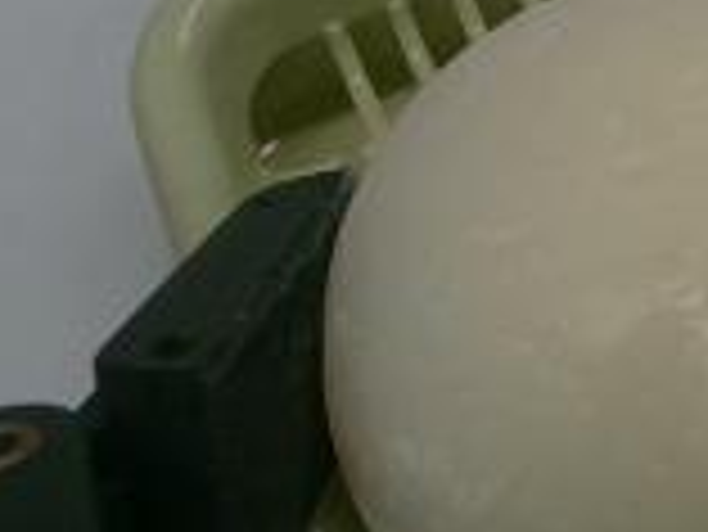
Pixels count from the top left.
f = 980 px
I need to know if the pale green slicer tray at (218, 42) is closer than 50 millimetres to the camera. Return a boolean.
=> False
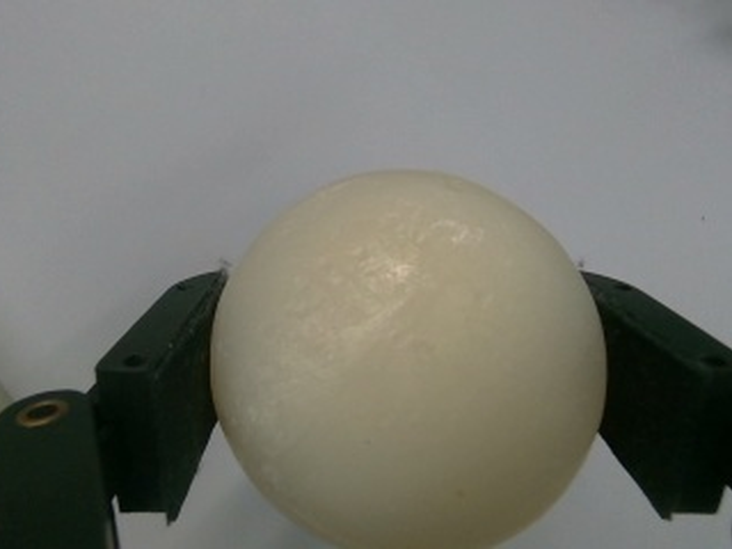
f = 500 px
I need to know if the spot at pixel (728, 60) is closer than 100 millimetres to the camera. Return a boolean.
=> False
